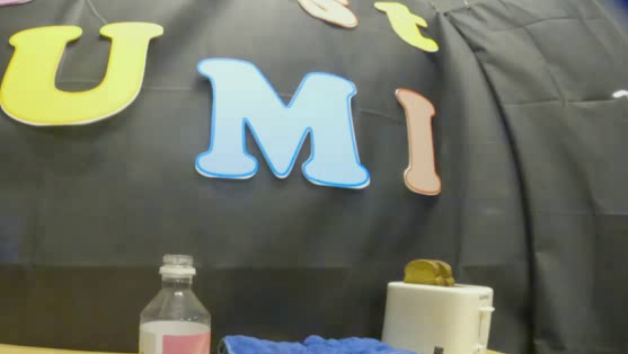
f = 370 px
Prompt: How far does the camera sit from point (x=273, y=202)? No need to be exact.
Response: Approx. 760 mm.

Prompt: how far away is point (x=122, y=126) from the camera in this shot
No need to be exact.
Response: Approx. 675 mm.

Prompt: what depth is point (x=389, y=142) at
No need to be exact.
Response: Approx. 963 mm.

